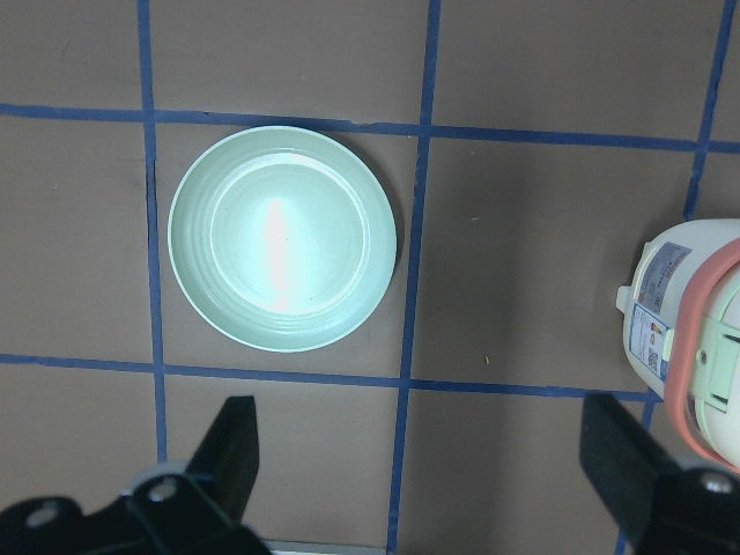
How far away does point (64, 448) sit from the point where this was shot? A rough figure will do. Reply in plain English. -> That's 53 centimetres.
Q: distance between point (289, 426) and point (280, 145)? A rough figure will do. Reply in plain English. -> 27 centimetres or so.
Let me know the depth of point (420, 143). A rough figure will do. Reply in plain English. -> 47 centimetres or so.
How far into the scene is point (280, 145), counting from the camera? A rough figure will do. Reply in plain English. -> The camera is 47 centimetres from point (280, 145).
